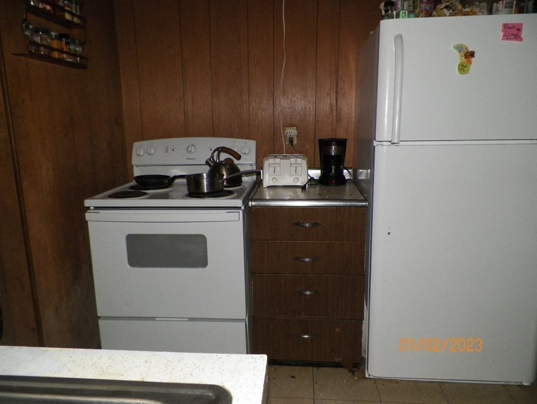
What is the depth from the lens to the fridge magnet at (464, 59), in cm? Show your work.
Edge pixels: (460, 43), (466, 74)
Actual span across the line of sight ≈ 13.0 cm
Apparent span = √((466 − 460)² + (74 − 43)²) = 32 px
Focal length ≈ 390 px
Depth = focal length × actual span ÷ apparent span = 390 × 13.0 ÷ 32 = 158.4 cm
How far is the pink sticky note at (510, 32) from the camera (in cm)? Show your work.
Edge pixels: (501, 31), (522, 31)
Actual span across the line of sight ≈ 8.6 cm
Apparent span = 522 − 501 = 21 px
Depth = focal length × actual span ÷ apparent span = 390 × 8.6 ÷ 21 = 159.7 cm
